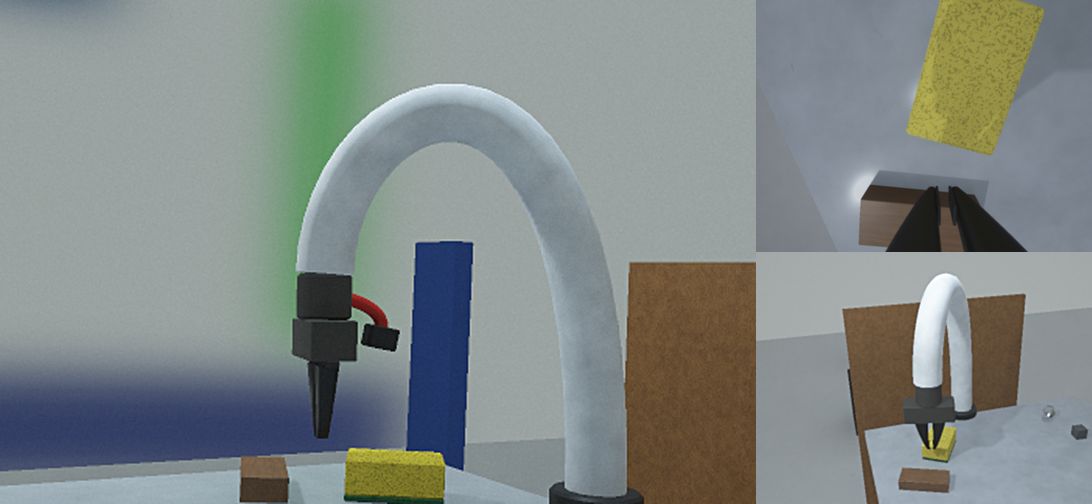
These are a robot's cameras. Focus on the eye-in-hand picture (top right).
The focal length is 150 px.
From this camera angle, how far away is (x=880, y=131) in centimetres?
14.5

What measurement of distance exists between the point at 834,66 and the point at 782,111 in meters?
0.06

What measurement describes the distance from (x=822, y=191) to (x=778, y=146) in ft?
4.12

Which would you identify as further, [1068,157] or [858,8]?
[1068,157]

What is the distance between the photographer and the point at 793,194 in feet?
3.62

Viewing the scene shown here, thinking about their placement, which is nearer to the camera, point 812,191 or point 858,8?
point 858,8

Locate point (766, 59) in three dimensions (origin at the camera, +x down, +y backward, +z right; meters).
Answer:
(-0.058, -0.133, -0.136)

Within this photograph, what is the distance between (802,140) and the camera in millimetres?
146

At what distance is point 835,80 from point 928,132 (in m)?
0.10

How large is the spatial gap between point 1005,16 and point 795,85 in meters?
0.17

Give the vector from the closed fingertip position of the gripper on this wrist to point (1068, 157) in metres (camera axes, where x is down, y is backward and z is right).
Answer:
(-0.011, -0.055, 0.129)

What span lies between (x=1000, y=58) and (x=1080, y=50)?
99 millimetres

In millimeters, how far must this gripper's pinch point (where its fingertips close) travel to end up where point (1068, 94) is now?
145

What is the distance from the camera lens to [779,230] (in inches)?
45.32

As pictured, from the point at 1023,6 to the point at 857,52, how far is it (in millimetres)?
123

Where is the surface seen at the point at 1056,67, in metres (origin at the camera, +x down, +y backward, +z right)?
(-0.051, -0.136, 0.117)

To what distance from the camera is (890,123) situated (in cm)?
14.4

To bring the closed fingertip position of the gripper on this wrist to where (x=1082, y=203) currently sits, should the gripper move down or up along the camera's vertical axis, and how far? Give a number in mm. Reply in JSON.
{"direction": "down", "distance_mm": 38}

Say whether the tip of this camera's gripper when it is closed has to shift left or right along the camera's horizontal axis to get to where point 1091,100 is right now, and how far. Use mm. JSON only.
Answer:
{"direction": "right", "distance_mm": 141}

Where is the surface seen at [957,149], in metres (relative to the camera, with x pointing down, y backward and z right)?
(0.022, -0.148, 0.032)

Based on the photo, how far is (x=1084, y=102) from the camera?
142mm

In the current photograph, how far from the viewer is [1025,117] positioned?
0.471 feet

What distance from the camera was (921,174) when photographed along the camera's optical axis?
0.500 feet

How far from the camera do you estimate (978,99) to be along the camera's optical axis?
0.328ft
